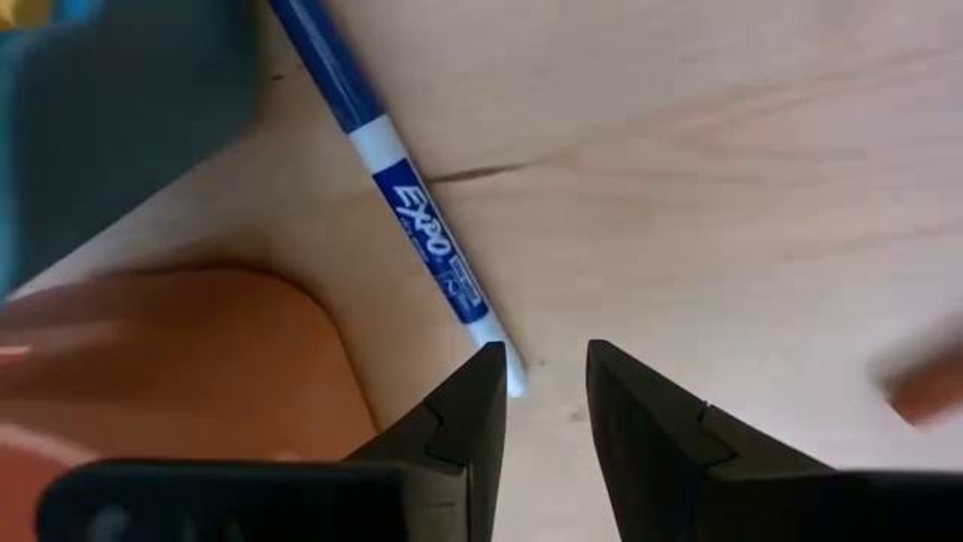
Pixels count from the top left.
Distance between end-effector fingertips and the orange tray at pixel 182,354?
The distance from the fingertips to the orange tray at pixel 182,354 is 3.1 inches.
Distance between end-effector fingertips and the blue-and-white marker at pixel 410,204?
The distance from the fingertips to the blue-and-white marker at pixel 410,204 is 2.0 inches.
